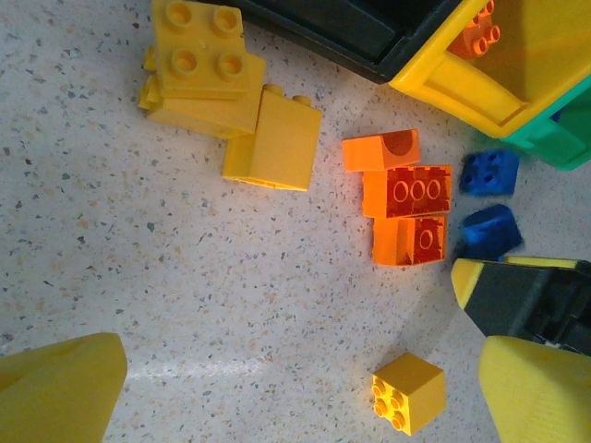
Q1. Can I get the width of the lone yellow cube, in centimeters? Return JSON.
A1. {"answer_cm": 5.5}

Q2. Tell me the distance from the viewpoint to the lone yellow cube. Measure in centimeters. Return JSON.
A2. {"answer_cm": 23.4}

